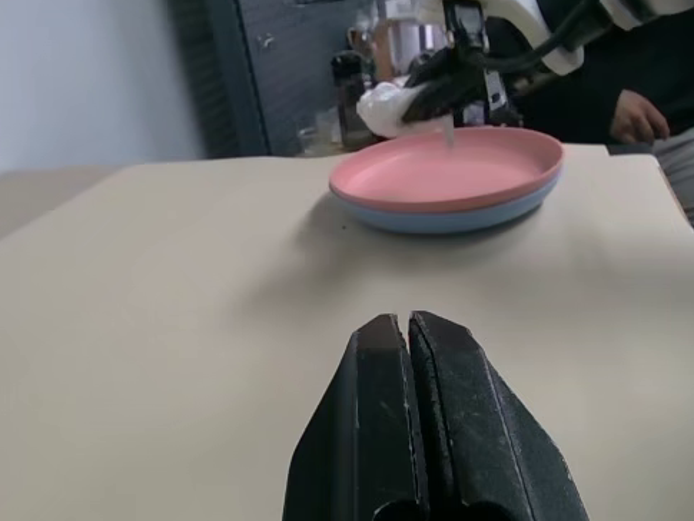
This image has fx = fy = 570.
Tell me whether the pink plate at pixel x=447, y=172 is closer to the camera than the spot at pixel x=315, y=487. Yes or no?
No
Given the spot at pixel x=432, y=16 and the light blue plate at pixel x=455, y=219, return the one farther from the camera.
The light blue plate at pixel x=455, y=219
In this picture, how far from the camera is the spot at pixel x=389, y=388? Roughly is fine.
Around 71 millimeters
Give me the depth of the spot at pixel x=397, y=447. Roughly is fine.
Around 63 millimeters
The spot at pixel x=47, y=212 is it farther from camera than the spot at pixel x=414, y=365? Yes or no?
Yes
